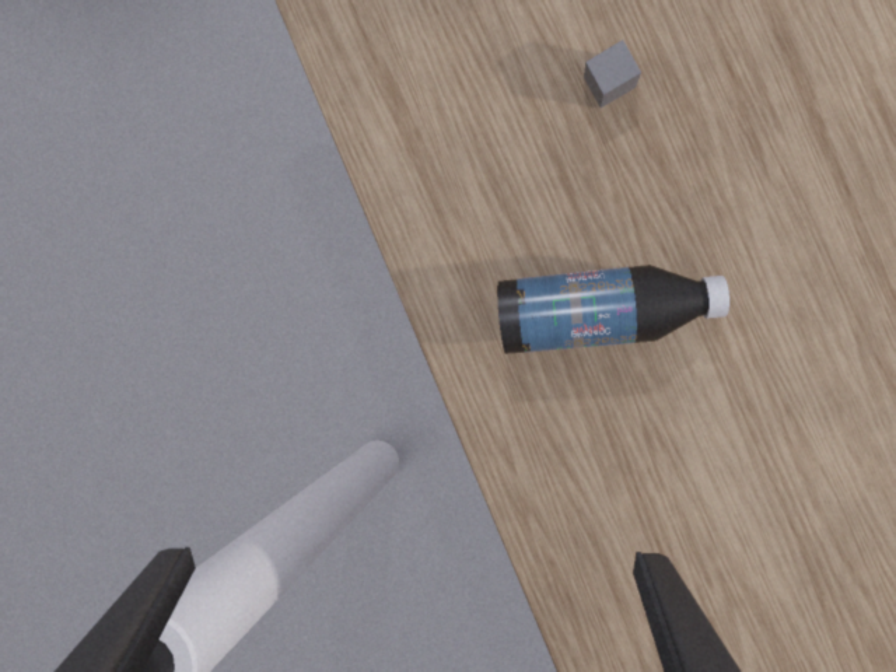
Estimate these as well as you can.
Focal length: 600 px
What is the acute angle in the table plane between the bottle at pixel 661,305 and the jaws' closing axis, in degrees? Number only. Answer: 6
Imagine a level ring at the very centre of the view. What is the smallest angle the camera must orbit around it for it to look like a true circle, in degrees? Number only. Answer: 10
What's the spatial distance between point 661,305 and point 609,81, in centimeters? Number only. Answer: 17.0
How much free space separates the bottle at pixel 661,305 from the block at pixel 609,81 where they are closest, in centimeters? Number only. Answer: 12.8
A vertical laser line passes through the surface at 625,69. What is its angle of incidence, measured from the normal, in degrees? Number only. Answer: 0
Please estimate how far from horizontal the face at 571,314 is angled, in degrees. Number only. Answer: 5
